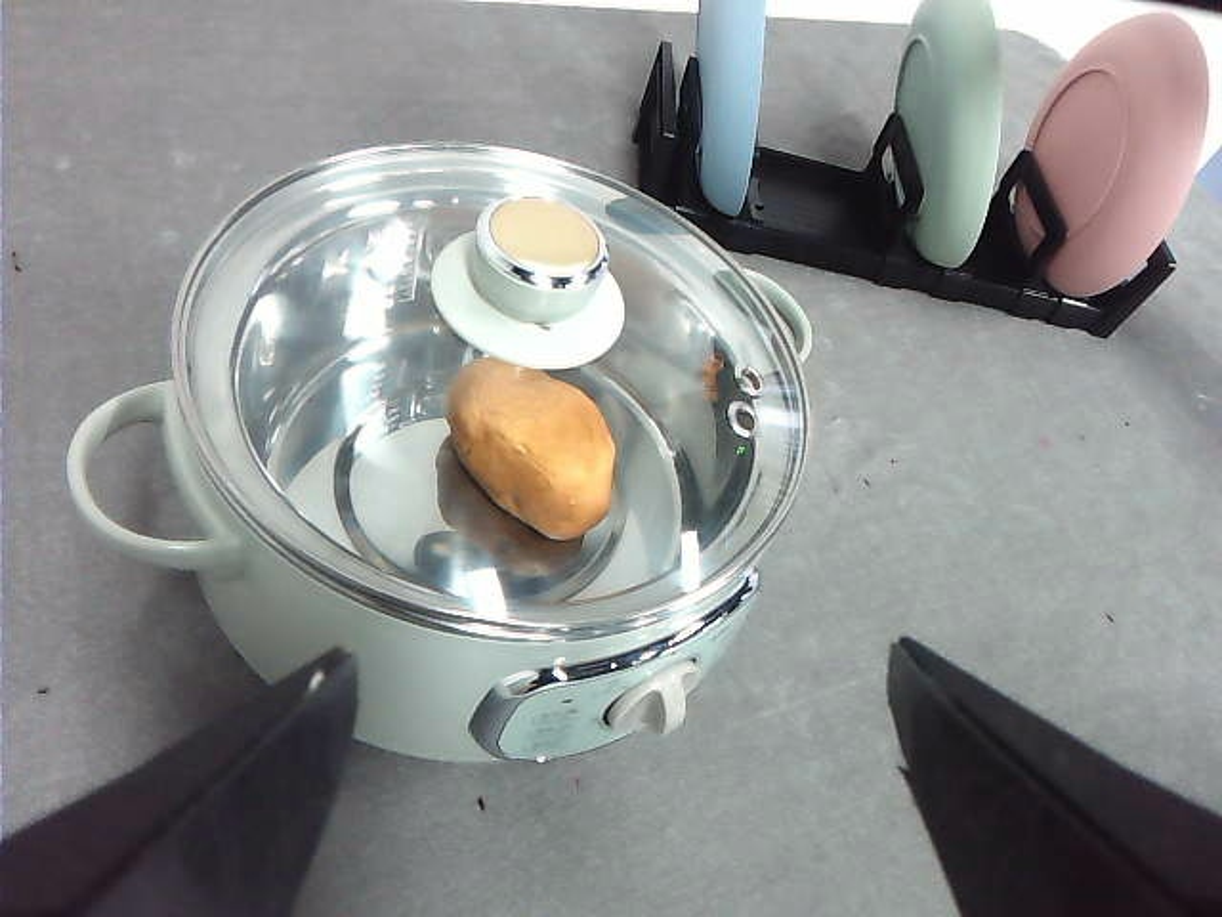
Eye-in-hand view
> Tell me which of the orange-brown potato at pixel [535, 446] and the pink dish at pixel [1117, 153] sits nearer to the lens.
The orange-brown potato.
> In this image, is the orange-brown potato at pixel [535, 446] narrower than 6 cm?
Nope.
